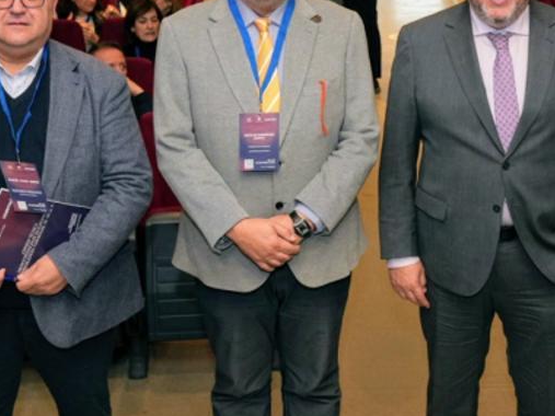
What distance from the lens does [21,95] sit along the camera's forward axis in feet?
8.52

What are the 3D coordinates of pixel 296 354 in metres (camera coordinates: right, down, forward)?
(0.04, 0.35, 2.78)

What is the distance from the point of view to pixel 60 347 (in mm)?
2631

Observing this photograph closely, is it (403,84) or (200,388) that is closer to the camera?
(403,84)

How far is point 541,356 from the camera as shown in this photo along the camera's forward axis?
2.70m

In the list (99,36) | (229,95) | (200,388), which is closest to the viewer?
(229,95)

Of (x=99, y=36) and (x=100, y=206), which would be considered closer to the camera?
(x=100, y=206)

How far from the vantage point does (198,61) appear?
2.59 metres

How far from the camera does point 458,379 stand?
2.79m

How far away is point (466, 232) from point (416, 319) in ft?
6.03

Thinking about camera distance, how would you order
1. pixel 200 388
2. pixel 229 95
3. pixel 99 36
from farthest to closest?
pixel 99 36, pixel 200 388, pixel 229 95

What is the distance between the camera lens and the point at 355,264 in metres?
2.72

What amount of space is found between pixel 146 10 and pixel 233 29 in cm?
350

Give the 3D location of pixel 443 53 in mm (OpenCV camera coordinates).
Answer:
(372, -347, 2597)

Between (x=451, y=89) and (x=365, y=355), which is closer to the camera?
(x=451, y=89)

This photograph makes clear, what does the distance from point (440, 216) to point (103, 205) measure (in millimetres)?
751

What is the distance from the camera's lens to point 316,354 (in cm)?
276

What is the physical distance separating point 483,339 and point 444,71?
0.66 metres

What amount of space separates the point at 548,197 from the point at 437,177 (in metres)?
0.26

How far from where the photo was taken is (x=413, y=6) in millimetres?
11369

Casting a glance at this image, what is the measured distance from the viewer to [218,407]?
9.14 feet

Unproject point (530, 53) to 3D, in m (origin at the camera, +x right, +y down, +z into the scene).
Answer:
(0.56, -0.35, 2.57)

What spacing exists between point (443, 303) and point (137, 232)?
1567mm
